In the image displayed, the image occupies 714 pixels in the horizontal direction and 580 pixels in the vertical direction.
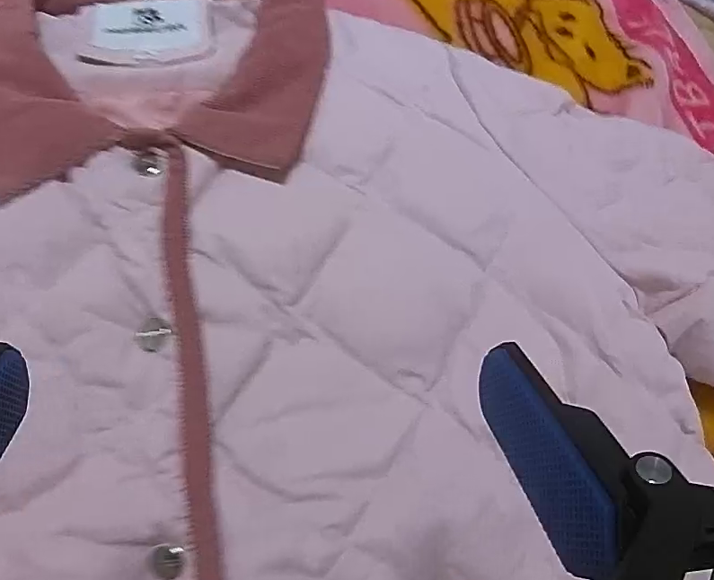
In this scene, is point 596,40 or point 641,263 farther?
point 596,40

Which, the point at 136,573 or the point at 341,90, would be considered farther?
the point at 341,90

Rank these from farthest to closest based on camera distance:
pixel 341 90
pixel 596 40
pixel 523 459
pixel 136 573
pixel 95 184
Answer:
1. pixel 596 40
2. pixel 341 90
3. pixel 95 184
4. pixel 136 573
5. pixel 523 459

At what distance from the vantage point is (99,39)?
0.974ft

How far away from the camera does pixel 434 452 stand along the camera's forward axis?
23.4 cm

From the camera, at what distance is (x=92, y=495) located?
0.197 metres

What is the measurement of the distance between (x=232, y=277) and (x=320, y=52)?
0.153 m

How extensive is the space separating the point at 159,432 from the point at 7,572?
9.3cm

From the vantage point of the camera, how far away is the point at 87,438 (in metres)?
0.207

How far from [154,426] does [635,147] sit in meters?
0.326

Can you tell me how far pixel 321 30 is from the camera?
0.318 m

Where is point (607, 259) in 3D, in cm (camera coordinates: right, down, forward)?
(13.7, -1.2, 27.9)

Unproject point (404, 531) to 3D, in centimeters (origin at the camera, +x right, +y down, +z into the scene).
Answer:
(2.3, 10.1, 21.7)

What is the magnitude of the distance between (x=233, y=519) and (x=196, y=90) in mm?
231

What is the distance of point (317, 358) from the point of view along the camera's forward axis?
24.4 centimetres

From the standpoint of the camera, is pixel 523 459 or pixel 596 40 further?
pixel 596 40

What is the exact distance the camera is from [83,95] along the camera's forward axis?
0.895 ft

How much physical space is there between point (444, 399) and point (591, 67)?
31.9 centimetres

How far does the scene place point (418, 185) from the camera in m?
0.288

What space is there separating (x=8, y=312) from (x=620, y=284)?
0.305 metres

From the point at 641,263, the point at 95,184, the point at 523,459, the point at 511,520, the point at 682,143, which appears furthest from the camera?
the point at 682,143

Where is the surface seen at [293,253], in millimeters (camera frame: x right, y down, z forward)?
(-30, -17, 262)

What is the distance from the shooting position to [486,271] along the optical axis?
273 mm
